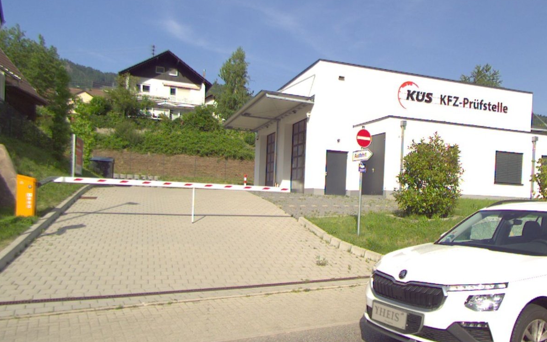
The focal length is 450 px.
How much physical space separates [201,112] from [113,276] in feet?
161

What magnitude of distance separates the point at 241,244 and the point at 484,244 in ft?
18.9

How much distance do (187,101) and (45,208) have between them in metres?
52.7

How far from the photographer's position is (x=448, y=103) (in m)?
24.1

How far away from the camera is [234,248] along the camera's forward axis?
931 centimetres

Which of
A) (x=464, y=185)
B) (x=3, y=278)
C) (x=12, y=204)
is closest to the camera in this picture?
(x=3, y=278)

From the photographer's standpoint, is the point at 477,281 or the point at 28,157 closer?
the point at 477,281

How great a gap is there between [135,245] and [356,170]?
46.7 feet

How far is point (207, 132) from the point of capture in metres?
54.7

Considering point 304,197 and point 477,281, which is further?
point 304,197

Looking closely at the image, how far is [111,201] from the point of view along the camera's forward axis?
1373 cm

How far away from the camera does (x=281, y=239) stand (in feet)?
33.0

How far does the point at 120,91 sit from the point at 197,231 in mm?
43930

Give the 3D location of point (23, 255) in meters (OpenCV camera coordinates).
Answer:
(-4.11, 1.36, 7.80)

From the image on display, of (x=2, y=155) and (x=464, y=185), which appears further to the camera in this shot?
(x=464, y=185)

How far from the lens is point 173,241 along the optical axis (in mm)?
9437

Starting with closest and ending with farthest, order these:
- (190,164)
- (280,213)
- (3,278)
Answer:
(3,278) < (280,213) < (190,164)

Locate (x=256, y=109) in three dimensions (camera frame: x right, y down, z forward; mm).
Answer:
(-963, -3457, 27110)

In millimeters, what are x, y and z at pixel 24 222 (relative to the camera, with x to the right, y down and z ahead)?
(-4990, 1001, 9539)

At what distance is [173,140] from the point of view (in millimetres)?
51785

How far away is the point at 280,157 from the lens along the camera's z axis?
2721 cm

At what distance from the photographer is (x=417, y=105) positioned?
23.6 meters

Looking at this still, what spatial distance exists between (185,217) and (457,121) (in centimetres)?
1368
